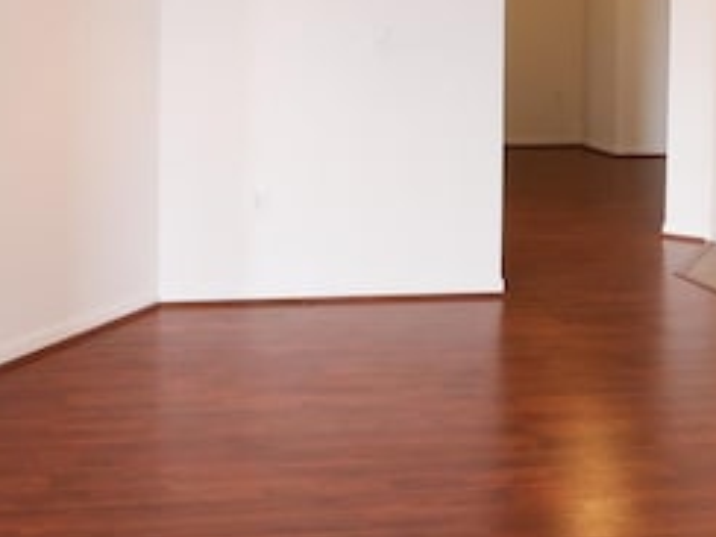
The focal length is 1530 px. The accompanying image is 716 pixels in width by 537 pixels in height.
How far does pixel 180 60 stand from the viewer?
7105 millimetres

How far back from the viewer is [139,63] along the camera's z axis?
6.93 metres

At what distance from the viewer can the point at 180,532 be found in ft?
13.7

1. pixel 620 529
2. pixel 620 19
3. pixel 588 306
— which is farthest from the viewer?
pixel 620 19

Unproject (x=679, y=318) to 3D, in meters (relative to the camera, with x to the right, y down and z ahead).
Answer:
(1.46, 0.23, 6.89)

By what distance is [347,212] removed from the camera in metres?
7.37

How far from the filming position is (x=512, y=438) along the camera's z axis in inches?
198

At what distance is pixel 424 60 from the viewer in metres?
7.28

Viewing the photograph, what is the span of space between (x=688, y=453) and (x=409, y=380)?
135 cm

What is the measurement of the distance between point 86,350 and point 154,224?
37.5 inches

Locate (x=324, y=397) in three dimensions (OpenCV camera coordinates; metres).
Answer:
(-0.12, 0.46, 5.62)

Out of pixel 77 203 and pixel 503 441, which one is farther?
pixel 77 203

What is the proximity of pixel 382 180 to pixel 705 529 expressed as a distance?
3.55 meters

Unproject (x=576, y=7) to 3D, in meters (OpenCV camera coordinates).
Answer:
(2.03, -2.44, 14.07)

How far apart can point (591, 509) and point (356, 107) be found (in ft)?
11.1

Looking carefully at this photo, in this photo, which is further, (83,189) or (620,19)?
(620,19)

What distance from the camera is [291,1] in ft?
23.5

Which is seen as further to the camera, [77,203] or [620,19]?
[620,19]

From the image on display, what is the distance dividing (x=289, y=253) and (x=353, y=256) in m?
0.31

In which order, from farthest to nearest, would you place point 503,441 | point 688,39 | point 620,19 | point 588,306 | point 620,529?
point 620,19, point 688,39, point 588,306, point 503,441, point 620,529

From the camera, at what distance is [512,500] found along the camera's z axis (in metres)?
4.39

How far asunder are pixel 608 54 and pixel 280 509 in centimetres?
979

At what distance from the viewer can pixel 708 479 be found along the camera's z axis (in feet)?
14.9
